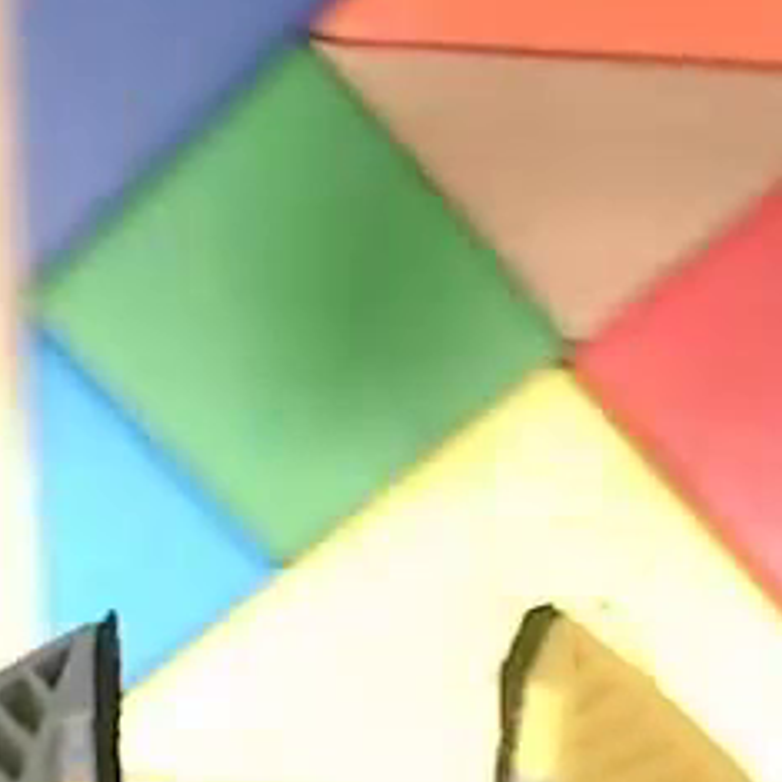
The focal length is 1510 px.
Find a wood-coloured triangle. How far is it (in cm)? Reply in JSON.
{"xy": [597, 171], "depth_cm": 13.3}
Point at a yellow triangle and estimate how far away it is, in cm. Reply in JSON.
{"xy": [337, 693], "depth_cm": 15.7}
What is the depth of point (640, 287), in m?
0.137
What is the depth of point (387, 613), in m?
0.153
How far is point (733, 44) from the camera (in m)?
0.127
